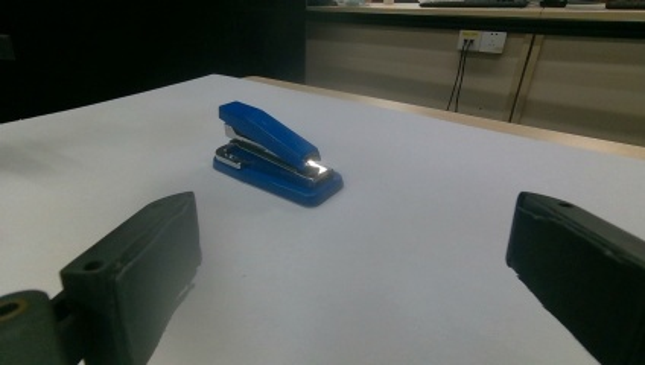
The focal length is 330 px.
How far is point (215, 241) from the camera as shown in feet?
0.776

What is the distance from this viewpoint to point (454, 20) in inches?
51.76

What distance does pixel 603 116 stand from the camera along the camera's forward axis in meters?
1.210

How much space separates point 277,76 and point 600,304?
136.7 cm

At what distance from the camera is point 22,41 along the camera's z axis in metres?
0.678

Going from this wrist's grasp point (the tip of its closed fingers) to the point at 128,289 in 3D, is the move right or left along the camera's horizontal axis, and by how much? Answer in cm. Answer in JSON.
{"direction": "left", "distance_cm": 4.2}

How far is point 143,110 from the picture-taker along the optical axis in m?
0.501

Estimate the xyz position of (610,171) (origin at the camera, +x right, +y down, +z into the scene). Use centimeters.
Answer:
(27.4, -1.0, 31.1)

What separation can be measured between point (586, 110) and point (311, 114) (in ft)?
4.196

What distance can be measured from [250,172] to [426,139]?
210mm

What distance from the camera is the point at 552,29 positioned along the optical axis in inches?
46.41

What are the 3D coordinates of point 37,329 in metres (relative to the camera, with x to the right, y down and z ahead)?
(-0.041, 0.021, 0.047)

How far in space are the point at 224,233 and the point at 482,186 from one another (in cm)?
22.4

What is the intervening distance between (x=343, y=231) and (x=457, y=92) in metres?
1.379

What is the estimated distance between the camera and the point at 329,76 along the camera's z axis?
168.2 centimetres

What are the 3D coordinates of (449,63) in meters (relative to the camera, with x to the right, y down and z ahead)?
(0.538, -0.501, 1.389)

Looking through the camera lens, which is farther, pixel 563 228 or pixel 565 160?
pixel 565 160

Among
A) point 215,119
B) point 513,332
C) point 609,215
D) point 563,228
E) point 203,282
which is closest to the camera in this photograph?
point 563,228

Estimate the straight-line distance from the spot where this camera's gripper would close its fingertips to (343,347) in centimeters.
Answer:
9.2

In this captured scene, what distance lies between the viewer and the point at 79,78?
771mm

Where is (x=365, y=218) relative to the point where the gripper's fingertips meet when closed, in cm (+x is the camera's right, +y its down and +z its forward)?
(2.5, 2.2, 14.4)

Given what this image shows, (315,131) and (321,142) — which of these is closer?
(321,142)

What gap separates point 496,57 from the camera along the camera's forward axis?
51.51 inches

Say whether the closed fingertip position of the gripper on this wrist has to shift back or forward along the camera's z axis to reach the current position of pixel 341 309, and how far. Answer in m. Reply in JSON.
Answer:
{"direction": "forward", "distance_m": 0.072}

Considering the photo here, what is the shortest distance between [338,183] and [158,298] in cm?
22.8

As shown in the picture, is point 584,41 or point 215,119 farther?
point 584,41

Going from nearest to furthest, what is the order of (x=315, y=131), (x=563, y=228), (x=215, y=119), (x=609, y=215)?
(x=563, y=228) → (x=609, y=215) → (x=315, y=131) → (x=215, y=119)
